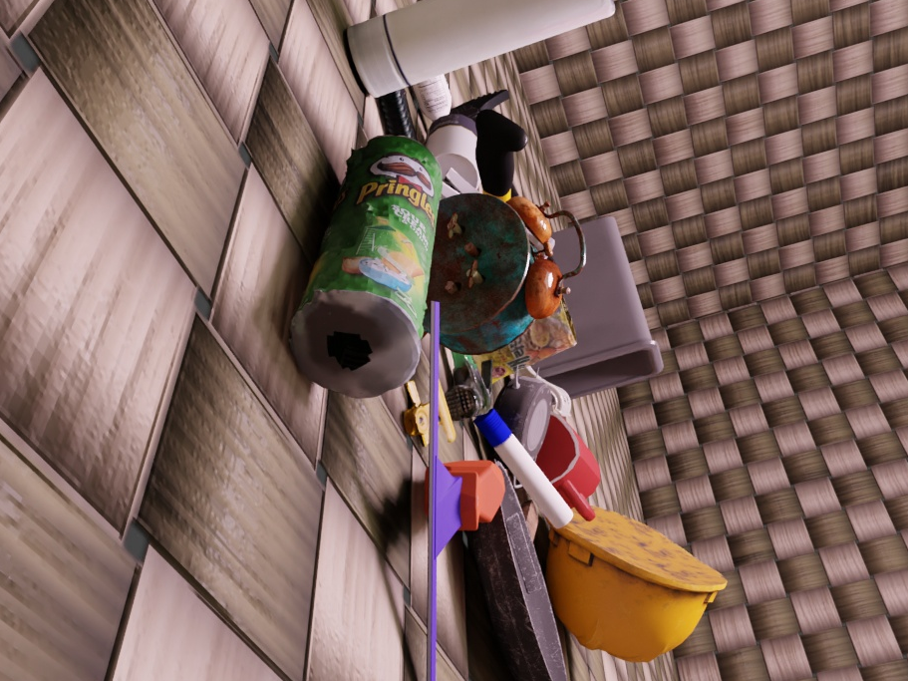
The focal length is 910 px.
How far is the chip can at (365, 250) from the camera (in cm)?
57.5
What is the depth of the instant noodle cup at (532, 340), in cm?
97.5
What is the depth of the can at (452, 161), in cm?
98.3
